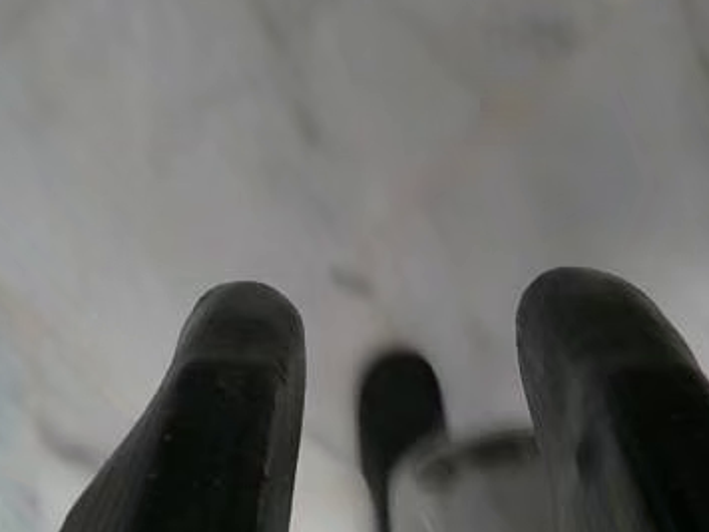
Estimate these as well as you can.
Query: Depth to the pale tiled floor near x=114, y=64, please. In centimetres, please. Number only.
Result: 65.6
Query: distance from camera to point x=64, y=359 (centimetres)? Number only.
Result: 64.7
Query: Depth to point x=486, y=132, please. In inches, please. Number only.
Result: 26.0
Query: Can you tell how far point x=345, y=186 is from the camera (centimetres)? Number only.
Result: 65.6
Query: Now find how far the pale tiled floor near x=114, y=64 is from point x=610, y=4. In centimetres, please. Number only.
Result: 40.6
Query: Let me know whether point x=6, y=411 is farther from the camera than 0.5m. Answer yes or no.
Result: Yes.
